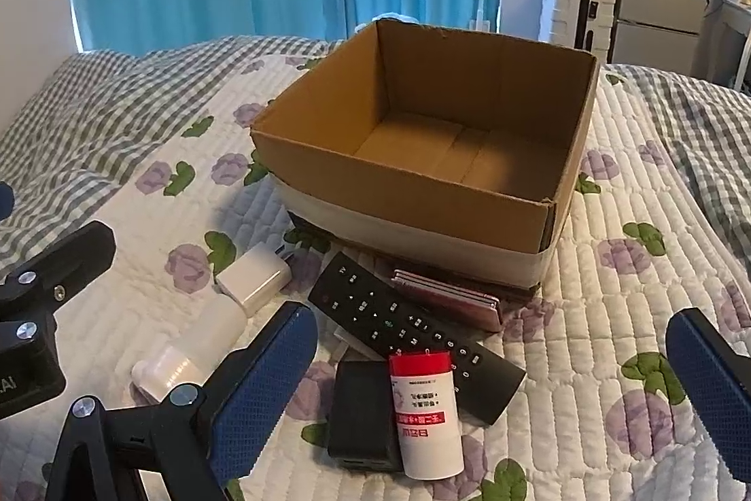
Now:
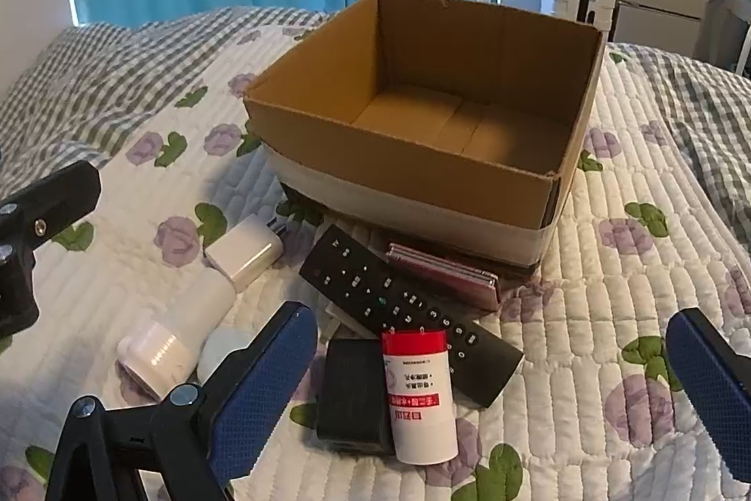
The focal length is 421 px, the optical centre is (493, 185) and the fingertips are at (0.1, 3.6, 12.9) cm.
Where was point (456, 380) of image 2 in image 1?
[461, 398]
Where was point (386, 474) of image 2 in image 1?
[395, 489]
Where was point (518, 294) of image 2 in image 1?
[519, 315]
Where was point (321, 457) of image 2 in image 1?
[332, 475]
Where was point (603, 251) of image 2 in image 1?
[602, 271]
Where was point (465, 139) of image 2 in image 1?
[465, 166]
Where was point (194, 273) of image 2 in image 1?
[206, 299]
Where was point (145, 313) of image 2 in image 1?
[159, 337]
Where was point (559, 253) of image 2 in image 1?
[558, 275]
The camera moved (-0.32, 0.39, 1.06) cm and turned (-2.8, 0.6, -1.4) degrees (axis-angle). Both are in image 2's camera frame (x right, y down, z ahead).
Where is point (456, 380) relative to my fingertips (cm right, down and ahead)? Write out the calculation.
In image 1: (461, 398)
Lens distortion: too large to triangulate
Depth ≈ 22.8 cm
Right of the camera ≈ -2.2 cm
Down from the camera ≈ 11.5 cm
From the fingertips = (right, down, depth) - fingertips = (-2.2, 11.5, 22.8) - (0.1, 3.6, 12.9) = (-2.3, 7.9, 9.9) cm
Between the fingers? no
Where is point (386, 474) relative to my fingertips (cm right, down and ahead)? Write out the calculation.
In image 1: (395, 489)
Lens distortion: too large to triangulate
Depth ≈ 18.9 cm
Right of the camera ≈ -6.0 cm
Down from the camera ≈ 16.2 cm
From the fingertips = (right, down, depth) - fingertips = (-6.0, 16.2, 18.9) - (0.1, 3.6, 12.9) = (-6.1, 12.6, 6.0) cm
Between the fingers? no
